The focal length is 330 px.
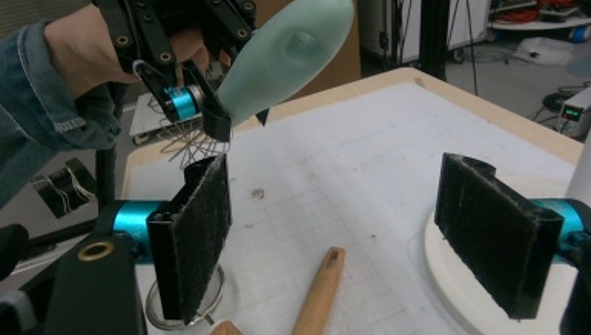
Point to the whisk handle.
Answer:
(281,56)

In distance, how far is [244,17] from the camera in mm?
197

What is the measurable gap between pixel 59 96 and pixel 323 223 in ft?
0.855

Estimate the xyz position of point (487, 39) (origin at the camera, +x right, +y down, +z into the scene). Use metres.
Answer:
(1.393, -0.931, 2.377)

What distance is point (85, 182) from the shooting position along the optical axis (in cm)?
158.1

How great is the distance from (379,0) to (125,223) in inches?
88.33

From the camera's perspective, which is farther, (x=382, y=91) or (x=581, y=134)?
(x=581, y=134)

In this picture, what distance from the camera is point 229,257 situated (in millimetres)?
344

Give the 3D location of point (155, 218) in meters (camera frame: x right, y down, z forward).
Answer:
(-0.028, 0.010, 0.068)

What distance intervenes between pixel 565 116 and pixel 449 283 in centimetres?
149.9

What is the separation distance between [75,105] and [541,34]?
2.889m

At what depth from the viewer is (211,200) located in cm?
8.8

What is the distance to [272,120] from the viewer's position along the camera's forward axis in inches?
23.31

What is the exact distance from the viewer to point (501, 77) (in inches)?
77.05

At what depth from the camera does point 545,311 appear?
0.775ft

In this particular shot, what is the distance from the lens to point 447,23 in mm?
1286

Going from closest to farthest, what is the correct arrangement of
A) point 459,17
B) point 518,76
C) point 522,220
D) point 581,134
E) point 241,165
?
point 522,220
point 241,165
point 581,134
point 518,76
point 459,17

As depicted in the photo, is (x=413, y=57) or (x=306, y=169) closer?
(x=306, y=169)
